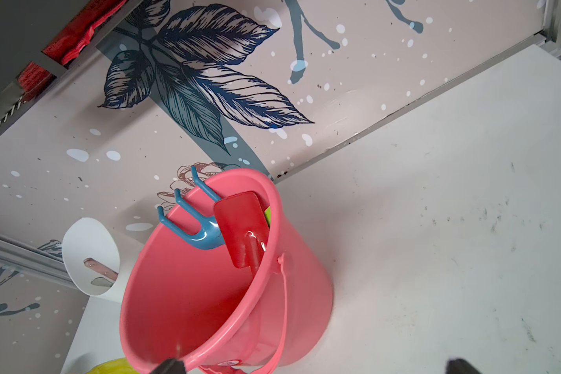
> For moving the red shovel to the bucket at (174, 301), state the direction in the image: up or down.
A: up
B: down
B: down
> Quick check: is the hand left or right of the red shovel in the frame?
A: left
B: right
B: right
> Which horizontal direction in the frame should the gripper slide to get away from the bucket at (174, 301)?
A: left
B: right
B: right
